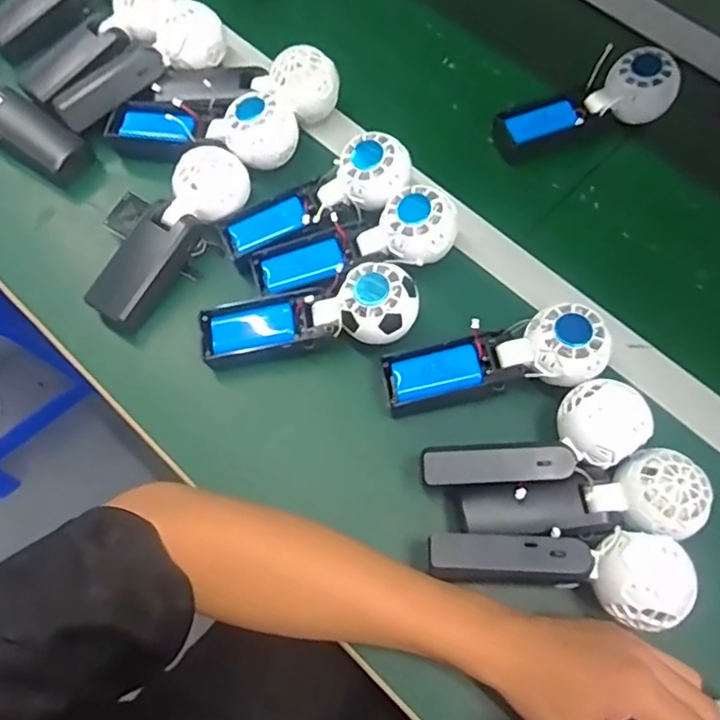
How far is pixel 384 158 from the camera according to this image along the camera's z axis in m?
0.497

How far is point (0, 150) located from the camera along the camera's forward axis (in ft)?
1.908

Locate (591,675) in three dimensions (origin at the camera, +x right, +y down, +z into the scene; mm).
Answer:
(128, 175, 330)

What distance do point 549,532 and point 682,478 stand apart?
97 mm

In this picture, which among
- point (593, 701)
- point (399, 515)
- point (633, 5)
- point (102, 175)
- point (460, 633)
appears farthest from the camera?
point (633, 5)

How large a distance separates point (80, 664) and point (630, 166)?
58.3 centimetres

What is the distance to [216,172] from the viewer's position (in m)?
0.511

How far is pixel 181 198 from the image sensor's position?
514 mm

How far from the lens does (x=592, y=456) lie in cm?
42.6

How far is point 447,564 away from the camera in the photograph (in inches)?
15.70

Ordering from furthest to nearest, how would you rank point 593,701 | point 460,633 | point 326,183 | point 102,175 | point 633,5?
point 633,5 → point 102,175 → point 326,183 → point 460,633 → point 593,701

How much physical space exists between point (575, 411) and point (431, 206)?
7.59 inches

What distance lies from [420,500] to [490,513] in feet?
0.200

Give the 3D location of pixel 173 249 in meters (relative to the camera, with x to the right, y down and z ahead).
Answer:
(-0.154, -0.091, 0.503)

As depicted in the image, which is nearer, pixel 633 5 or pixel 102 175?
pixel 102 175

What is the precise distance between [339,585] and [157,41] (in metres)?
0.515

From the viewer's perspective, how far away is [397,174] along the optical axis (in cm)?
50.2

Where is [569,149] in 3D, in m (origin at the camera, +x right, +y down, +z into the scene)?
(0.203, -0.204, 0.582)

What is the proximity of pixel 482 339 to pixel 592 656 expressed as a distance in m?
0.228

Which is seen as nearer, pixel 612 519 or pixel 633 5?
pixel 612 519

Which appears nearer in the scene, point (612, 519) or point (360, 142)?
point (612, 519)

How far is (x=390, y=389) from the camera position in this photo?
0.467 metres

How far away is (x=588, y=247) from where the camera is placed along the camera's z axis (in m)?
0.552
